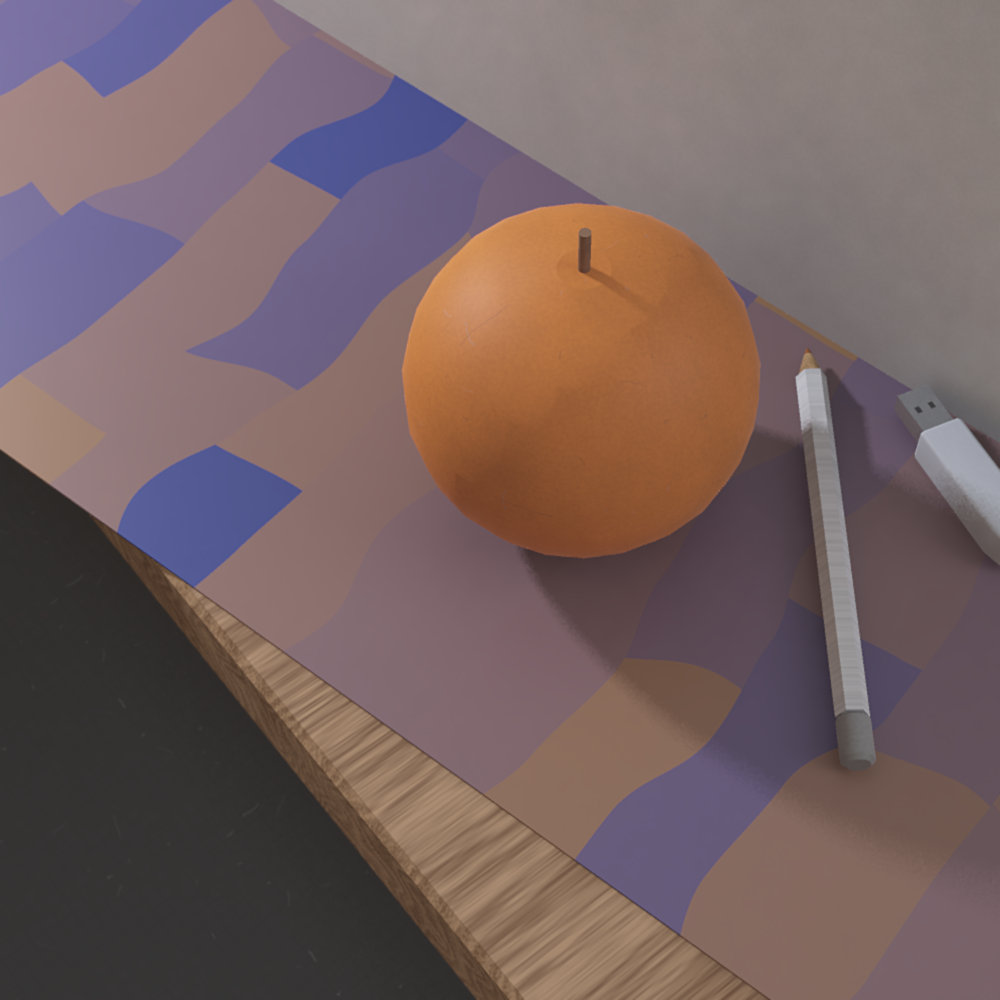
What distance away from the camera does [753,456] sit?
40.2 centimetres

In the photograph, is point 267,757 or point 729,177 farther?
point 267,757

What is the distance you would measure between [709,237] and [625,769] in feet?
0.468

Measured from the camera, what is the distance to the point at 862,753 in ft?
1.148

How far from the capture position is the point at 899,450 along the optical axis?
40.2 cm

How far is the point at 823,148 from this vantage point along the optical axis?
381 mm

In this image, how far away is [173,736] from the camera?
1306 millimetres

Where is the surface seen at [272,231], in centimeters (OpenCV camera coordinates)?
(-5.8, -6.9, 44.6)

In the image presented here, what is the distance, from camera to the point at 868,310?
1.329 ft

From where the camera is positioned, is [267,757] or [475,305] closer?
[475,305]

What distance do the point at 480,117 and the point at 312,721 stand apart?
0.182m

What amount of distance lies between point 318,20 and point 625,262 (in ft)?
0.610

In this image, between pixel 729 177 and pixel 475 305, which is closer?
pixel 475 305

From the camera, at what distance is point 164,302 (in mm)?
433

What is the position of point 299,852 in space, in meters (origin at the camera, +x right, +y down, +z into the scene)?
(-0.144, 0.254, 1.250)

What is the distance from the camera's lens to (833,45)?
1.178ft

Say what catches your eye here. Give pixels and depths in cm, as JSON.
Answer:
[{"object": "pencil", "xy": [834, 571], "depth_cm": 37.5}]

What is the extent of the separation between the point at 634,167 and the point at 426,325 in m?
0.103
